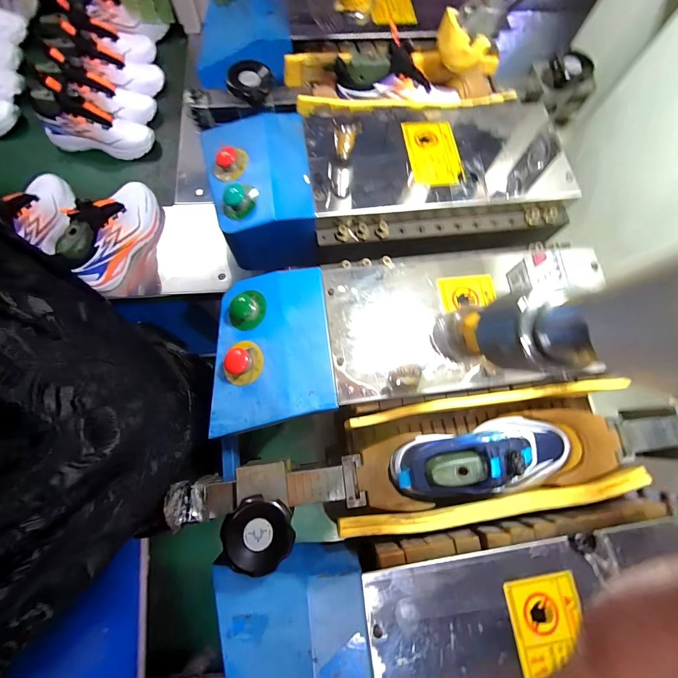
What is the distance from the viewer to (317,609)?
1.093ft

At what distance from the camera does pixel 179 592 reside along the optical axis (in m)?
1.091

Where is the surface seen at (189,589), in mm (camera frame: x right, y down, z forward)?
(-515, 865, 1094)

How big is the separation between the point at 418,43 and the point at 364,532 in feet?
2.634

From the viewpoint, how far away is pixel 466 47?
50.1cm

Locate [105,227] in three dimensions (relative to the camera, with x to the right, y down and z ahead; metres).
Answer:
(-0.446, -0.214, 0.606)

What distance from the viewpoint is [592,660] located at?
9.7cm

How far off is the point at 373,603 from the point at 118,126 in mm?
1056

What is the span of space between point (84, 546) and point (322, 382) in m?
0.267

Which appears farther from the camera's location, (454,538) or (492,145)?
(492,145)

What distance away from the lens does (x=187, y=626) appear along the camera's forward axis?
40.71 inches

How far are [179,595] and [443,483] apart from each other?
1.212 m

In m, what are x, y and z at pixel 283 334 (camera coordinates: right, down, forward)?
(-0.074, -0.007, 0.421)

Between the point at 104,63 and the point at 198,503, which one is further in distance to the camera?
the point at 104,63

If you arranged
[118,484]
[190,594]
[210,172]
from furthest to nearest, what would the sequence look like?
[190,594], [210,172], [118,484]

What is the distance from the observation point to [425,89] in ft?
1.865

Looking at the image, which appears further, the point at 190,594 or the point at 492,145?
the point at 190,594

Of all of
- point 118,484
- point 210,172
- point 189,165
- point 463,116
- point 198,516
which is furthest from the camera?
point 189,165

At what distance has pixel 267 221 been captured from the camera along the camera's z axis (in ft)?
1.483

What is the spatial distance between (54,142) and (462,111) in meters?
0.940

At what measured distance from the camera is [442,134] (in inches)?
19.99

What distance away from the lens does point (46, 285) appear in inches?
9.57

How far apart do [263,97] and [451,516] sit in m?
0.660
